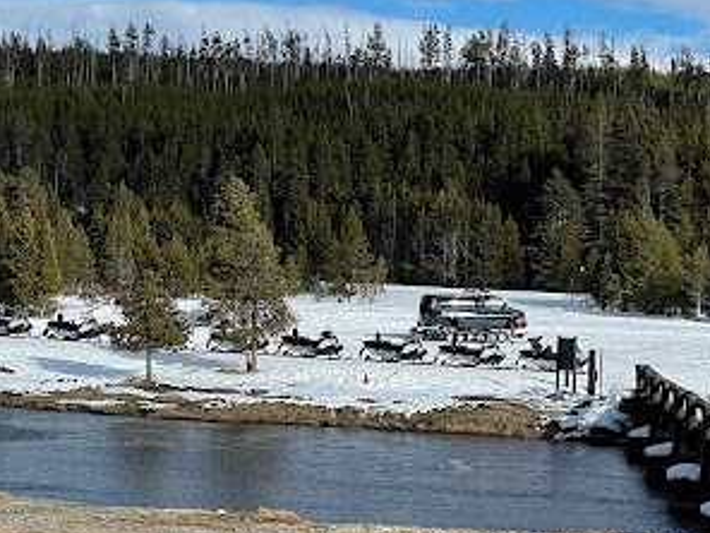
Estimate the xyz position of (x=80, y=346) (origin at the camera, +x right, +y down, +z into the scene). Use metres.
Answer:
(-14.99, 4.43, 74.89)

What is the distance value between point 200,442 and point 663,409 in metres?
16.7

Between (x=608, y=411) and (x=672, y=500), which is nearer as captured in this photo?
(x=672, y=500)

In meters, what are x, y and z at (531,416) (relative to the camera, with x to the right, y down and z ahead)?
(6.89, 5.88, 56.23)

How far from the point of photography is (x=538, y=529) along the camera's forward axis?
1305 inches

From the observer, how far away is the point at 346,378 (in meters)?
65.2

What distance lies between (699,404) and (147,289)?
28020 millimetres

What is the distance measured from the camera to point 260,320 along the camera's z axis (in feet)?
227

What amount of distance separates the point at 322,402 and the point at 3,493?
25.6m

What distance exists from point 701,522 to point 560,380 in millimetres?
29429

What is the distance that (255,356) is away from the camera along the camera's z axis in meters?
69.1

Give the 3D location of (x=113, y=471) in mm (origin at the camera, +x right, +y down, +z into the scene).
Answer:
(-7051, 5993, 40442)

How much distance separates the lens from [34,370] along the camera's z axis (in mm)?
66266

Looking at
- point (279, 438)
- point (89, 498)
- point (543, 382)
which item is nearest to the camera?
point (89, 498)

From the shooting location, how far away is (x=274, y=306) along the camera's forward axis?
67.4 m

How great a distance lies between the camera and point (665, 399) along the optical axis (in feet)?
171

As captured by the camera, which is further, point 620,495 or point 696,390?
point 696,390

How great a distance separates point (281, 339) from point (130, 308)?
545 inches

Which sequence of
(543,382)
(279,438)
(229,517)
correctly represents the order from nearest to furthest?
(229,517), (279,438), (543,382)

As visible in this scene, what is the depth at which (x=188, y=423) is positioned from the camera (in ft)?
179

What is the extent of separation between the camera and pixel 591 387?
62.5 meters

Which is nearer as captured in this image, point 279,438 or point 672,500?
point 672,500

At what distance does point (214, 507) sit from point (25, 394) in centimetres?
2720
